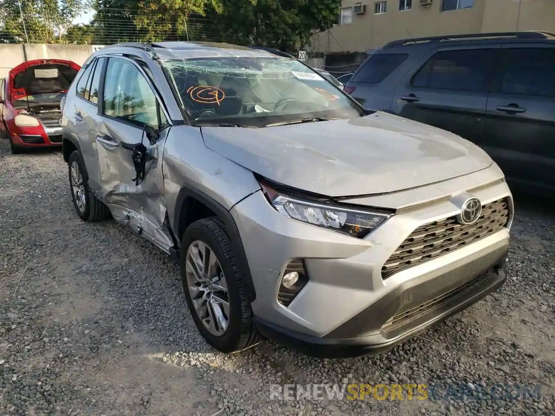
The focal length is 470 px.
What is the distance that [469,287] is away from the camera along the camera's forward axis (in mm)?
2650

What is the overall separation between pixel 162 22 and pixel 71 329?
1912 cm

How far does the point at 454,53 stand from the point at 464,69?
10.5 inches

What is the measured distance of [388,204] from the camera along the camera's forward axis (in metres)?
2.21

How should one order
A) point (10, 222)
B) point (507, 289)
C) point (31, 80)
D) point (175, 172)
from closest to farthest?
point (175, 172) → point (507, 289) → point (10, 222) → point (31, 80)

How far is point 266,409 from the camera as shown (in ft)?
7.85

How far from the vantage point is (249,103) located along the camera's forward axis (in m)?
3.34

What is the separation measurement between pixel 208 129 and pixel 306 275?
46.8 inches

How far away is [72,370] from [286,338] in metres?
1.33

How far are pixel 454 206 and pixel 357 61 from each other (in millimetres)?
25690

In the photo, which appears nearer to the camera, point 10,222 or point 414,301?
point 414,301

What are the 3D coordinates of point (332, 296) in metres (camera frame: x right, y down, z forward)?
(0.25, 0.41, 2.17)

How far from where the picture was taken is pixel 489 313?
317 cm

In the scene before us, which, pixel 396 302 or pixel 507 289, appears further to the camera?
pixel 507 289

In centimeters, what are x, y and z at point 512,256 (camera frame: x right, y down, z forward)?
(201, 41, 400)

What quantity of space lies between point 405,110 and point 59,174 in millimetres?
5250

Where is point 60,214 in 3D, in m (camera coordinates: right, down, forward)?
(-2.50, 0.07, 5.38)

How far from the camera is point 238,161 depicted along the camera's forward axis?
8.18 ft

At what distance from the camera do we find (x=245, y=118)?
315cm

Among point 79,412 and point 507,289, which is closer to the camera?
point 79,412

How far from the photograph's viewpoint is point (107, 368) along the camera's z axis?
2.72 m

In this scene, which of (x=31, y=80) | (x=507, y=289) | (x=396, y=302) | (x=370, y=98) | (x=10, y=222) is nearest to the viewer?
(x=396, y=302)

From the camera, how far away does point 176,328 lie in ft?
10.1
